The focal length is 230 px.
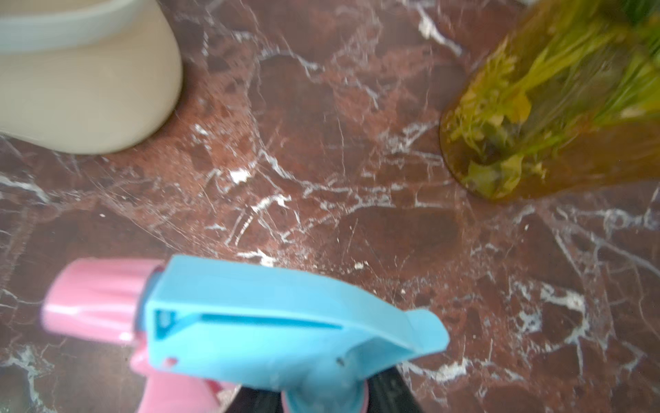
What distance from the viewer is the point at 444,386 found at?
0.230 meters

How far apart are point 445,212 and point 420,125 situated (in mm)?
99

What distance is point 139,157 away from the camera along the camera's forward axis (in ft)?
0.819

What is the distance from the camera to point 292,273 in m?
0.059

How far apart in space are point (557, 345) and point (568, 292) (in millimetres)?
54

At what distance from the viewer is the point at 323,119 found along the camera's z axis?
27.0cm

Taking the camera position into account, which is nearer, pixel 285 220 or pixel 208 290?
pixel 208 290

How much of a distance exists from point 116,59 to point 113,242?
6.36 inches

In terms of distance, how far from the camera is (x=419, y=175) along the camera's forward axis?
0.266m

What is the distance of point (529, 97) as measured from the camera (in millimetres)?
206

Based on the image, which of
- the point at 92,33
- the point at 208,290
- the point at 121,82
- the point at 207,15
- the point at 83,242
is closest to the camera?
the point at 208,290

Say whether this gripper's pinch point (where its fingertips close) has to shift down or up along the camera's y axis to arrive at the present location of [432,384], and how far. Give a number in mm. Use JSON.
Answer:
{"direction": "down", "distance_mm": 113}

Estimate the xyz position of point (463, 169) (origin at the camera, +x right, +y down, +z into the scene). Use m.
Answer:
(0.155, -0.040, 0.255)

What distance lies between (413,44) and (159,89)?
0.293 meters

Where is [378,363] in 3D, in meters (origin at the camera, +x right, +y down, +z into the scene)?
(0.017, 0.044, 0.070)

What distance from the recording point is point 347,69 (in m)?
0.282

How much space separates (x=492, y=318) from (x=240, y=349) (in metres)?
0.286

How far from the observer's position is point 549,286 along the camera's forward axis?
254mm

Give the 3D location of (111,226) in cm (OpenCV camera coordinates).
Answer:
(-21.5, 1.7, 23.6)

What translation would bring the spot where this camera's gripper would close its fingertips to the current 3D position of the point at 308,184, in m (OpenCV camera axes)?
(-0.016, -0.075, 0.161)

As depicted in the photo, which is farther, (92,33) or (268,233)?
(268,233)

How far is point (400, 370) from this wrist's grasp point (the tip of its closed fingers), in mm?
184

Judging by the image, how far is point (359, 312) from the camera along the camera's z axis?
0.060 m

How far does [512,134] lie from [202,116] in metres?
0.319

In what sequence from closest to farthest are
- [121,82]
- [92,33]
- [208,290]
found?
[208,290] → [92,33] → [121,82]

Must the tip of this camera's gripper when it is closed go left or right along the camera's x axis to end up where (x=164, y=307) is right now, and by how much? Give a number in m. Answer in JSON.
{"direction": "left", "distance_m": 0.032}

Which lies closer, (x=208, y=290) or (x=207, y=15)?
(x=208, y=290)
